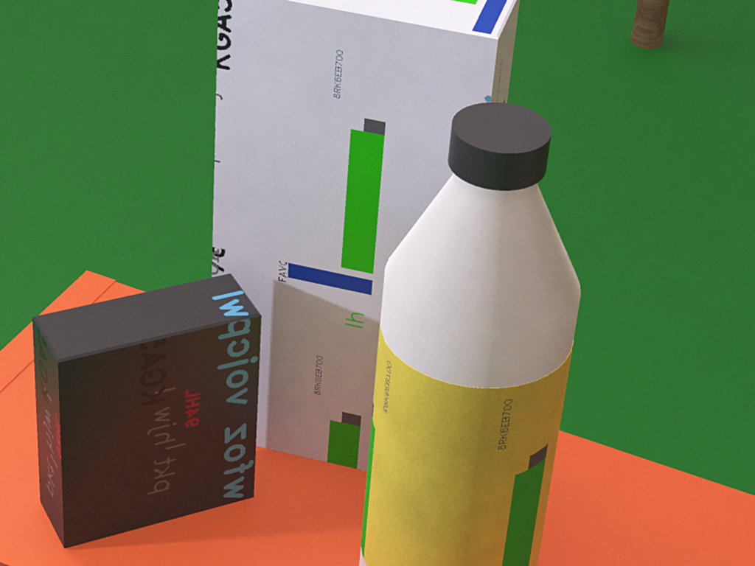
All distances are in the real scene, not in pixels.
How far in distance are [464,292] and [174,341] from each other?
4.66 inches

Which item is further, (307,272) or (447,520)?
(307,272)

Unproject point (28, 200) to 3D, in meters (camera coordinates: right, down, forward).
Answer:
(-0.261, -0.061, 1.423)

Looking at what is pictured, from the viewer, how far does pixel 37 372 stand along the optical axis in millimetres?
656

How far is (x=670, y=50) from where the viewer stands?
1.69 metres

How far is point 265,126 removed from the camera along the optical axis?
0.65 metres

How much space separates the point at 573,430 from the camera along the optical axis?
1.25 meters

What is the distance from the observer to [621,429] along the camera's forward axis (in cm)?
125.0

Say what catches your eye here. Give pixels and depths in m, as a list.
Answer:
- box (146, 407): 0.655 m

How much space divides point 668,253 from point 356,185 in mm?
807

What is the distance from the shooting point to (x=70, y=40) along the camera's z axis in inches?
64.18

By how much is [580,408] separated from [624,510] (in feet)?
1.81

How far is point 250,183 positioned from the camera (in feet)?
2.17

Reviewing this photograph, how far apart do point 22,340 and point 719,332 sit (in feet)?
2.27

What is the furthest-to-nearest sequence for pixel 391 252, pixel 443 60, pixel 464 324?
1. pixel 391 252
2. pixel 443 60
3. pixel 464 324

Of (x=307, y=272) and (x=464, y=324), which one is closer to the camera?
(x=464, y=324)

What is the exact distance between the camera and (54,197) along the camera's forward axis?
1.43m

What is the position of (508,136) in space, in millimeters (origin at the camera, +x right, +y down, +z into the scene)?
(39, -43, 566)
